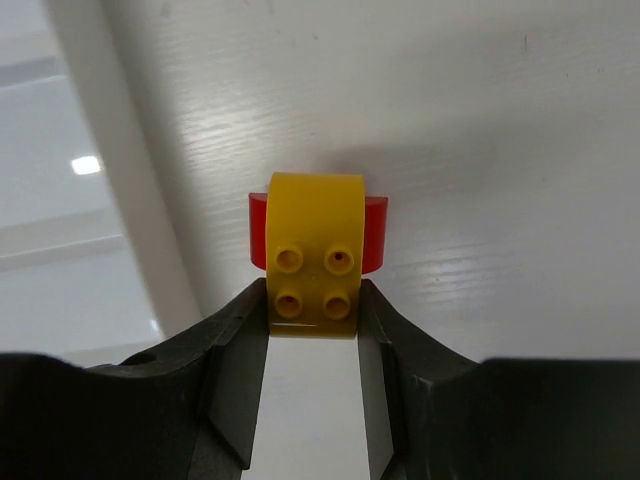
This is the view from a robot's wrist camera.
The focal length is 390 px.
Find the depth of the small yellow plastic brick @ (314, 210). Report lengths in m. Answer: 0.127 metres.
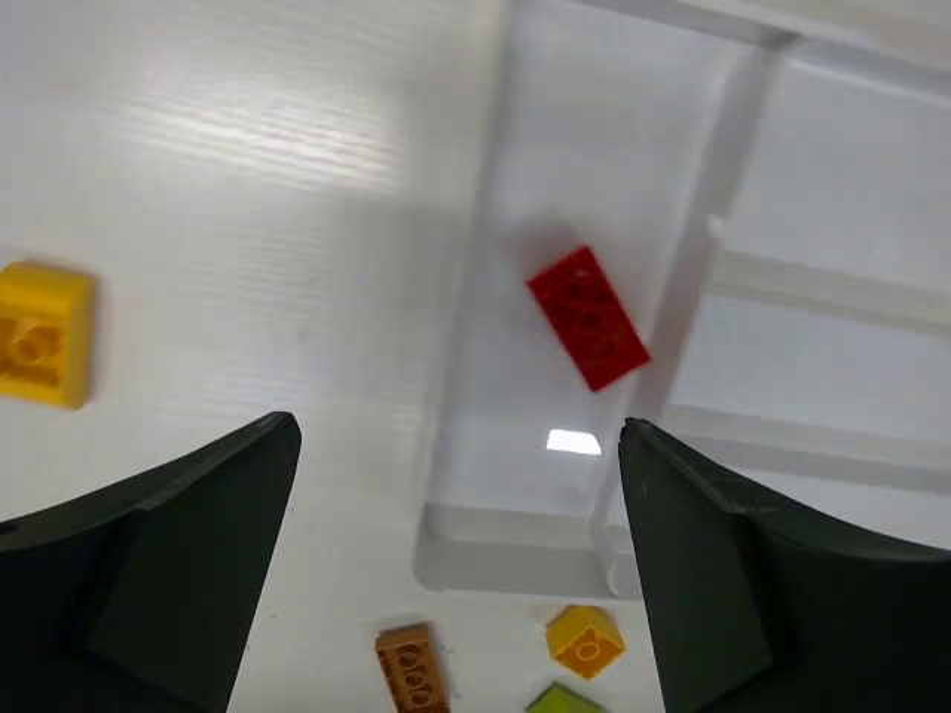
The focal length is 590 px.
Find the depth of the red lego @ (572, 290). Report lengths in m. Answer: 0.253 metres.
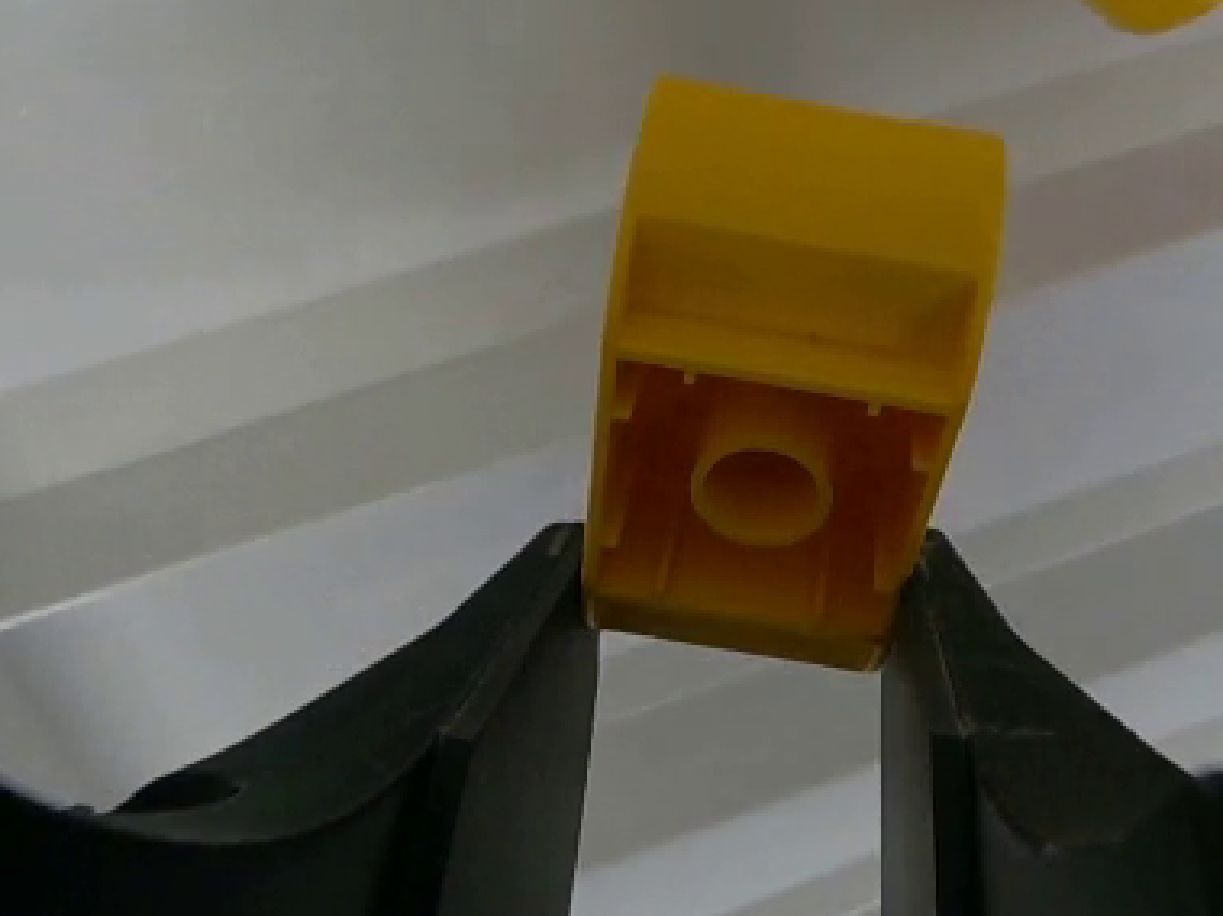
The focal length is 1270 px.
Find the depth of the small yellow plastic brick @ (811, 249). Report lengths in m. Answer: 0.104 metres.
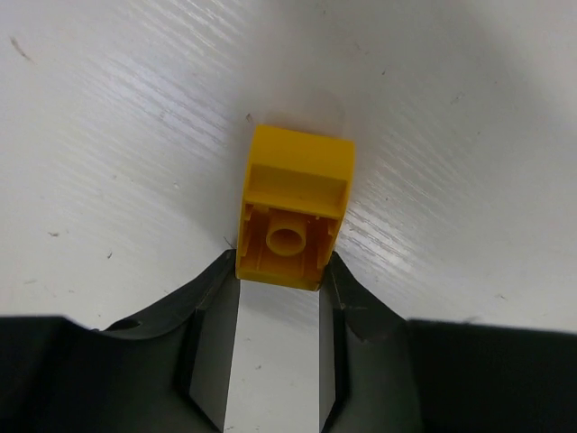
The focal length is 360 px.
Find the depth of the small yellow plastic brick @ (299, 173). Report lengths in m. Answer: 0.104 metres.
